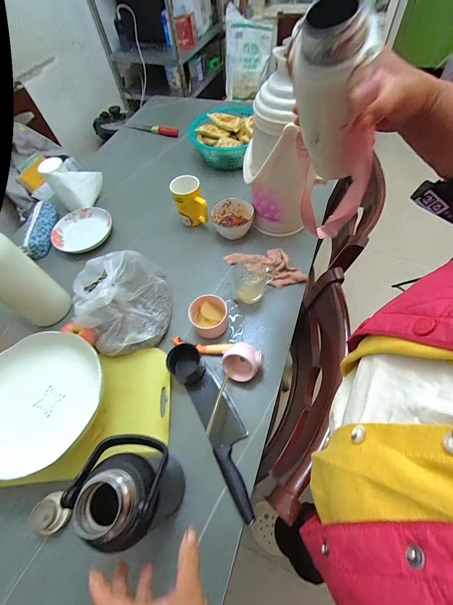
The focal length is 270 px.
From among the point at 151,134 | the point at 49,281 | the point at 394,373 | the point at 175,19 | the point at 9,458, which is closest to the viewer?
the point at 394,373

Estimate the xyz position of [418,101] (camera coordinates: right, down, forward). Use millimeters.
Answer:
(208, -218, 290)

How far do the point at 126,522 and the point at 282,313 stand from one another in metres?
0.47

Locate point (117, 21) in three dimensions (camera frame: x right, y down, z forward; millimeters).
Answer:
(-569, -1464, 1392)

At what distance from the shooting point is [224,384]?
529 mm

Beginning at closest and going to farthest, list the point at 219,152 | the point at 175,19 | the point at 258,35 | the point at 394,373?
the point at 394,373 → the point at 219,152 → the point at 175,19 → the point at 258,35

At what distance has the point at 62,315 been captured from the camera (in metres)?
0.66

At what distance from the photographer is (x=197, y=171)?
2.891 ft

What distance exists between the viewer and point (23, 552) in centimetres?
44.0

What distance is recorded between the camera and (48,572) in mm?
427

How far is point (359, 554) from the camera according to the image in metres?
0.18

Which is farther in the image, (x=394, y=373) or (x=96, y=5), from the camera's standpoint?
(x=96, y=5)

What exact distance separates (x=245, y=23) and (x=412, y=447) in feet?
6.66

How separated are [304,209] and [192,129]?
62.8 centimetres

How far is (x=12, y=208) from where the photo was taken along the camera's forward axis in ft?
3.93

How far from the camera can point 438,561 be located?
14.3 centimetres

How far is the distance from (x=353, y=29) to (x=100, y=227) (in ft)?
2.49

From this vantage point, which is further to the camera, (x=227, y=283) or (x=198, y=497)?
(x=227, y=283)

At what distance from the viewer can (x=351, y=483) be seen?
0.21 m

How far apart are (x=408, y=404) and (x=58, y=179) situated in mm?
961

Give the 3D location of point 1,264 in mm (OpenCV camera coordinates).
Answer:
(-434, -74, 516)

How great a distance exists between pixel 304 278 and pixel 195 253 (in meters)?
0.30

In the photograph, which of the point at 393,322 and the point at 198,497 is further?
the point at 198,497
